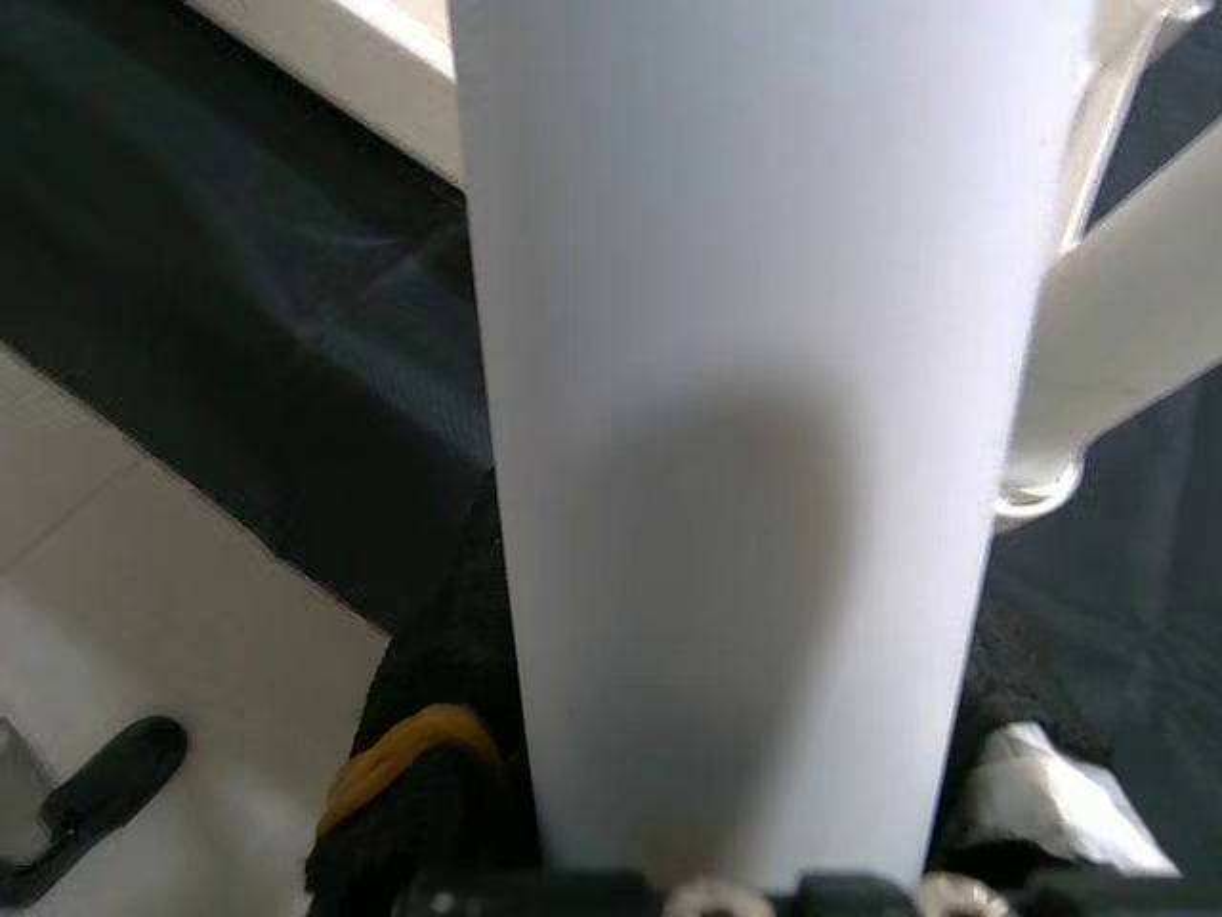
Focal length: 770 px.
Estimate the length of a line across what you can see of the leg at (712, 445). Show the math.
Physical span ≈ 3.9 cm
Edges: (493, 445), (1005, 445)
Apparent span = 1005 - 493 = 512 px
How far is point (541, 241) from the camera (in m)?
0.050
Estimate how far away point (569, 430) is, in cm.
5.4
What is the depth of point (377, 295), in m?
0.189
